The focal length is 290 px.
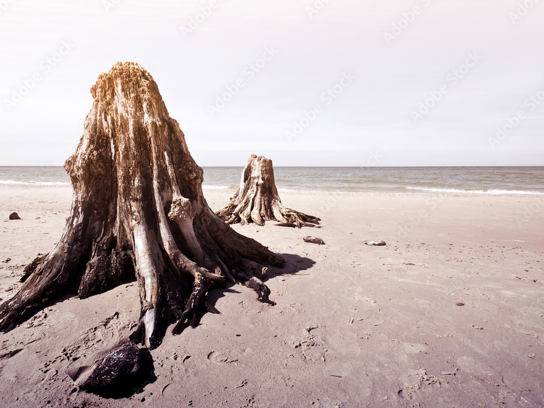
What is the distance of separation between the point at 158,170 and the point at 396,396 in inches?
137

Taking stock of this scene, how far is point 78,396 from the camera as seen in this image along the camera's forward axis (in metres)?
2.22

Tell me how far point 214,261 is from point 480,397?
305cm

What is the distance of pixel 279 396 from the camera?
88.7 inches

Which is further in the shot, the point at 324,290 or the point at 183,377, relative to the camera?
the point at 324,290

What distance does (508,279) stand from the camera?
4487mm

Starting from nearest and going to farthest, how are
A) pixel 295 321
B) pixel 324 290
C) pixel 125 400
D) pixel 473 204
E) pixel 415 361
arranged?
pixel 125 400 < pixel 415 361 < pixel 295 321 < pixel 324 290 < pixel 473 204

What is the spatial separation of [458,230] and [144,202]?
27.6 feet

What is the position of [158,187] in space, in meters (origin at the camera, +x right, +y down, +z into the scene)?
(-1.45, -0.21, 3.78)

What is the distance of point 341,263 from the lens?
5.19 metres

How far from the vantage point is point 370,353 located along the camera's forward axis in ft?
8.93

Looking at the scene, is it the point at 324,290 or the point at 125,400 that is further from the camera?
the point at 324,290

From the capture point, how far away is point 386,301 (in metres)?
3.67

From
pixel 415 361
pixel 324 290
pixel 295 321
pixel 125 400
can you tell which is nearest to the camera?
pixel 125 400

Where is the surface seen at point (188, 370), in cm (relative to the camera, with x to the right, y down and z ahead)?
(-70, 140, 248)

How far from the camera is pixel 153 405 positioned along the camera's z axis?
2.17m

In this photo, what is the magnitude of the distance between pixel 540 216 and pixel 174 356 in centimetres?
1319

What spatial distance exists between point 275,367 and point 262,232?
5.63 metres

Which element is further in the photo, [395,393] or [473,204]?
[473,204]

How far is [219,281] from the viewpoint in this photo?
140 inches

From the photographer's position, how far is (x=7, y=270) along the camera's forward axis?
4.47 meters

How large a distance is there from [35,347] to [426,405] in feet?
11.0

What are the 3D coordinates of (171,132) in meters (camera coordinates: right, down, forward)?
(-1.44, -1.02, 4.25)
